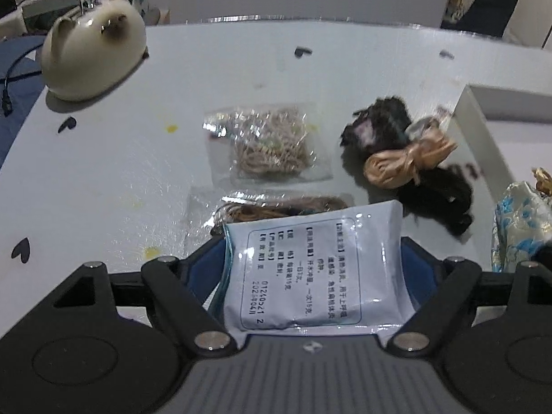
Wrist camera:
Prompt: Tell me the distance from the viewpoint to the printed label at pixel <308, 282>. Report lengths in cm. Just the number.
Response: 12.6

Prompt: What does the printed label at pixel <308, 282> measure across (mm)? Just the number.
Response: 46

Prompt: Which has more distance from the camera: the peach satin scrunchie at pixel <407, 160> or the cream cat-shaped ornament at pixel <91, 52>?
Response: cream cat-shaped ornament

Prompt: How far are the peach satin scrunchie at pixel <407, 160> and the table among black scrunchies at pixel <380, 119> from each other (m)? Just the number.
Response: 0.056

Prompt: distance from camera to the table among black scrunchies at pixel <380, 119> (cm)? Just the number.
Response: 33.5

